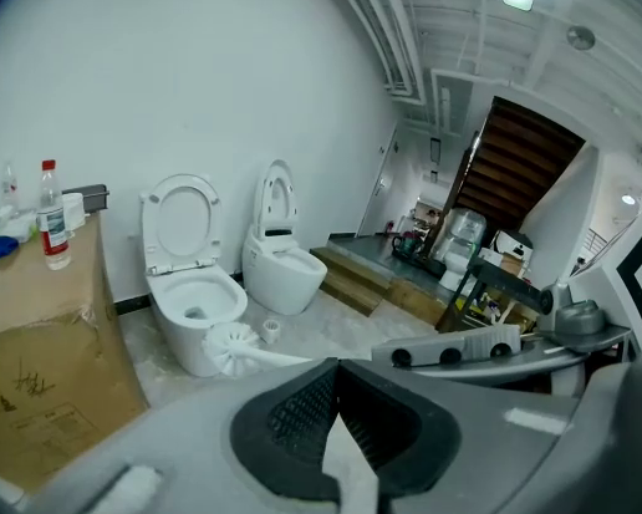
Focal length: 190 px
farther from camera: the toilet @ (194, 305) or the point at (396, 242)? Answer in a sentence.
Checking the toilet @ (194, 305) against the point at (396, 242), the farther from the camera turns out to be the point at (396, 242).

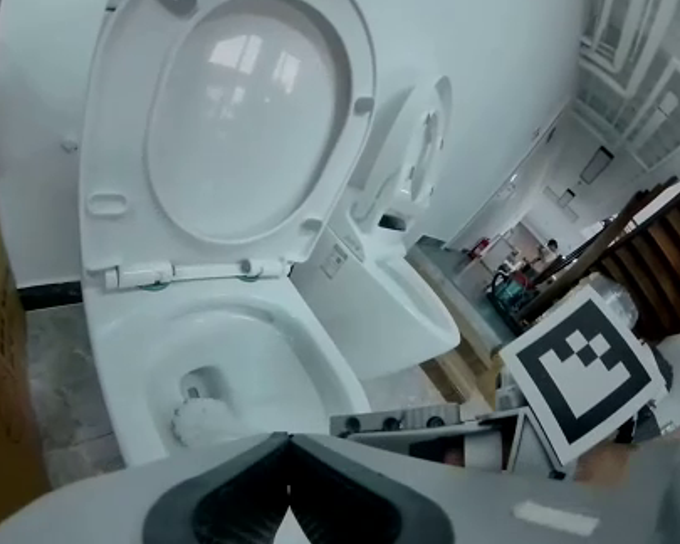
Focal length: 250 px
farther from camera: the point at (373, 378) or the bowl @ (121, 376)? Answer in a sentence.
Checking the point at (373, 378) against the bowl @ (121, 376), the farther from the camera turns out to be the point at (373, 378).

